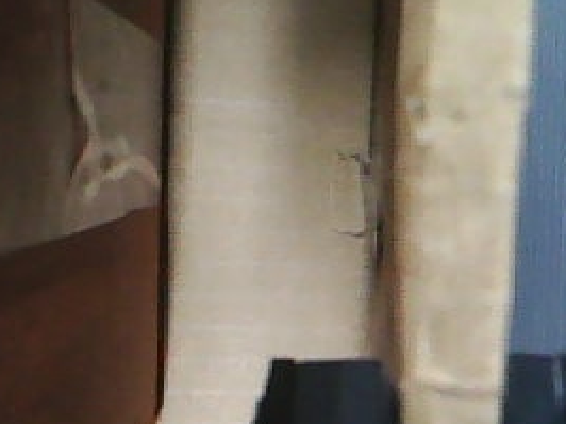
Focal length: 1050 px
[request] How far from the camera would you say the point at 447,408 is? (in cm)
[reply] The estimated depth of the point at 447,408 from the camera is 8.1 centimeters.
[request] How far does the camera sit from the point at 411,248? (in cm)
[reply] The depth of the point at 411,248 is 8.1 centimeters.
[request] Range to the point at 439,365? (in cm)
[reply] The camera is separated from the point at 439,365 by 8.2 centimeters.
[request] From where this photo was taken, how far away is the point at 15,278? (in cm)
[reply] Seen from the camera, the point at 15,278 lies at a depth of 14.3 centimeters.
